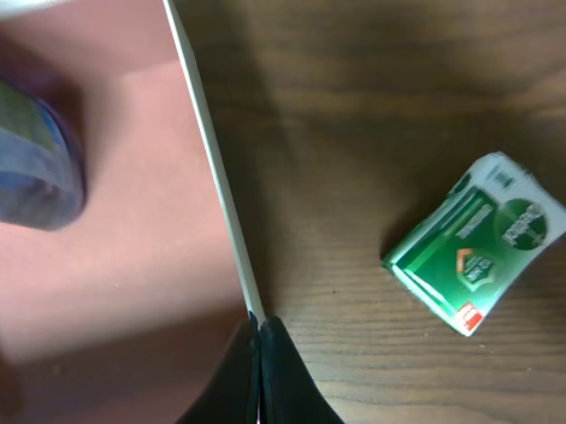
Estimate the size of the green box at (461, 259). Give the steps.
True size ≈ 8.8 cm
Edges: (422, 302), (535, 181)
Apparent size = √((535 - 422)² + (302 - 181)²) = 166 px
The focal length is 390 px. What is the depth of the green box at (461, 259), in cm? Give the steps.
Depth = focal length · true size / apparent size = 390 · 8.8 / 166 = 20.7 cm
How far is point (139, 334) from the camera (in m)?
0.231
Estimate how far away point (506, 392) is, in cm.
22.2
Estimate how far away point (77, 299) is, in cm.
23.5
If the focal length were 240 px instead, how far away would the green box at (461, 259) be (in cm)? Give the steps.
Depth = focal length · true size / apparent size = 240 · 8.8 / 166 = 12.7 cm
